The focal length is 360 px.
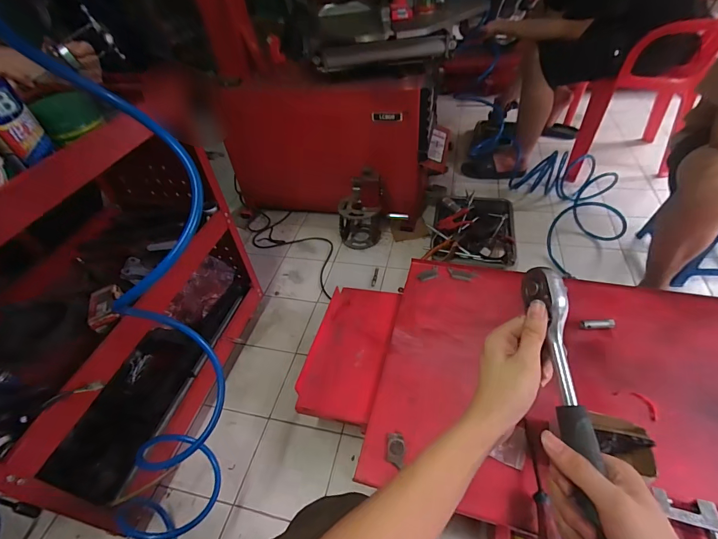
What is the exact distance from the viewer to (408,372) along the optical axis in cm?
80.7

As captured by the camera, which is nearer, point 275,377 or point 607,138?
point 275,377

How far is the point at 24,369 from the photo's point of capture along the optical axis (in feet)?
2.17

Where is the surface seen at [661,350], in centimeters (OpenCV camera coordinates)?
(65.5, 17.6, 78.0)

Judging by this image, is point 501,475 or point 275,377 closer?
point 501,475

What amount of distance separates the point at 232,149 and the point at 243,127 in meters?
0.10

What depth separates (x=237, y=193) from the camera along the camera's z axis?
1.59m

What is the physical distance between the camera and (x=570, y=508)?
29.1 cm

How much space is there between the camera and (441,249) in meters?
1.25

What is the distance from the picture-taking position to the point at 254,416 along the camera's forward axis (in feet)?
3.25

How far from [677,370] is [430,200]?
0.96 m

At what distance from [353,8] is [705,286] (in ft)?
4.45

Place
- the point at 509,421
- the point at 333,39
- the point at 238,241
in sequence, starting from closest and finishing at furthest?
the point at 509,421 < the point at 238,241 < the point at 333,39

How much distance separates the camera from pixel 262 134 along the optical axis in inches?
62.32

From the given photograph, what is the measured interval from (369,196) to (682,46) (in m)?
1.17

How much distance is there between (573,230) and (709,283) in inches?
15.67

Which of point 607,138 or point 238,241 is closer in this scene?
point 238,241

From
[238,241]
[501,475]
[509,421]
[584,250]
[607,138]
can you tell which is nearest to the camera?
[509,421]

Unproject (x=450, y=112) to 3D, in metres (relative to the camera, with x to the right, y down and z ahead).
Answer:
(0.492, -0.842, 1.931)

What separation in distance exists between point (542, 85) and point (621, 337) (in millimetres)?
924

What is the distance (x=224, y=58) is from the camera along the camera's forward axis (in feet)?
3.96

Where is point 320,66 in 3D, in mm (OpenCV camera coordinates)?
(-117, -621, 1099)

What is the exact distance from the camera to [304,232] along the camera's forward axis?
145.1cm
